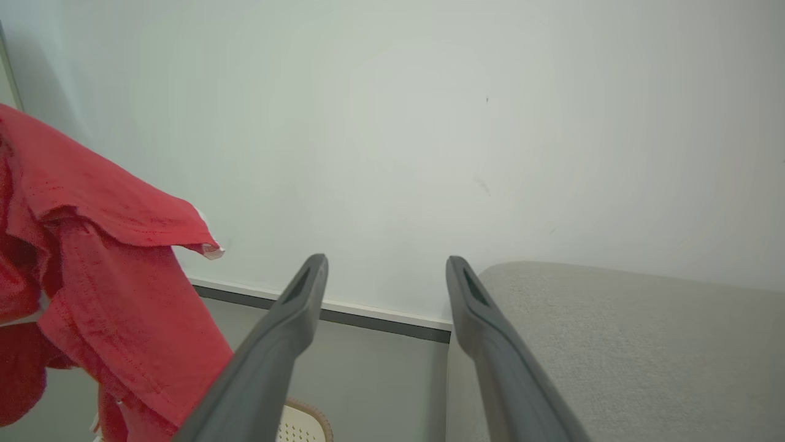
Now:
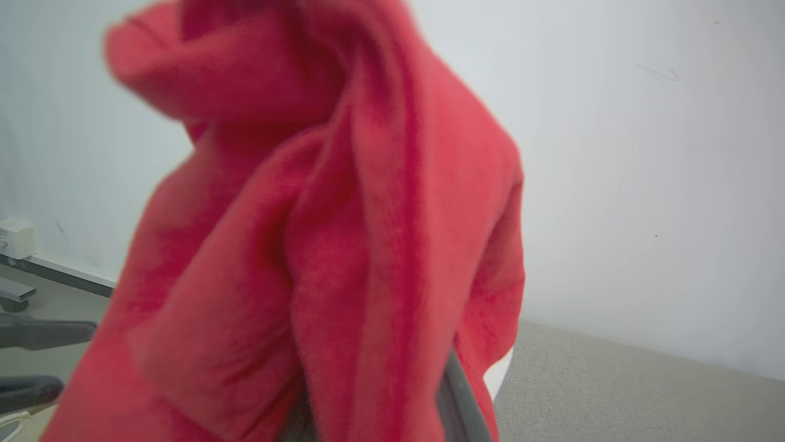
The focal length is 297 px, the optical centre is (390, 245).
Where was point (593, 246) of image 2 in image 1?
[698, 172]
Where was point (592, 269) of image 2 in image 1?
[699, 199]
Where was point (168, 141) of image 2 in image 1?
[233, 136]
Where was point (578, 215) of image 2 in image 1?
[678, 138]
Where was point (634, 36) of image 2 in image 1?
out of view
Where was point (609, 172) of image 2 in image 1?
[711, 83]
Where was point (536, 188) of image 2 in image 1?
[627, 115]
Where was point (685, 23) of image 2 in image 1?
out of view
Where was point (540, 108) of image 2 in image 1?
[623, 21]
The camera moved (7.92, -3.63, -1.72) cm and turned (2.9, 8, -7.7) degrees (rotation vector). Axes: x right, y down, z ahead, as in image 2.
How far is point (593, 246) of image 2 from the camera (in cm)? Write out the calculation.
Match in image 1: (698, 172)
Lens distortion: too large to triangulate
Depth ≈ 62.3 cm
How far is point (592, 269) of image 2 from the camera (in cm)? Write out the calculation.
Match in image 1: (699, 199)
Lens distortion: too large to triangulate
Depth ≈ 64.0 cm
